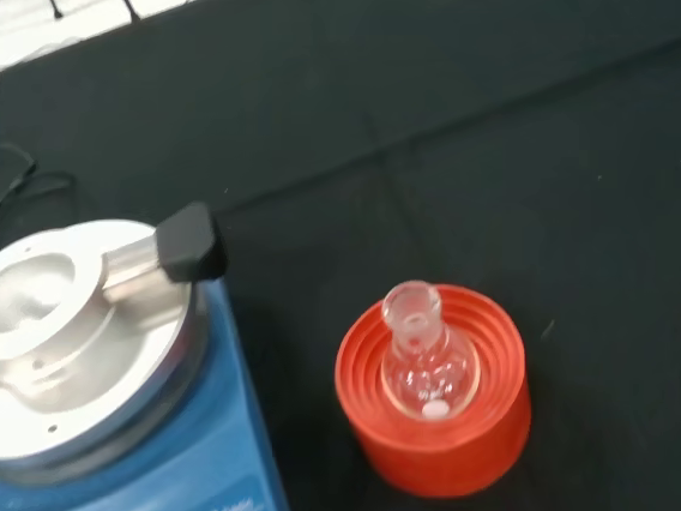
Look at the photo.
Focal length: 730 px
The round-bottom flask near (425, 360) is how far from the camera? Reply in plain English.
The depth is 34.2cm.
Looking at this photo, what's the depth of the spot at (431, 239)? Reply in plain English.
The depth is 48.2cm.
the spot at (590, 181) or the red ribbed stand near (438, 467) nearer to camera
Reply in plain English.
The red ribbed stand near (438, 467) is nearer the lens.
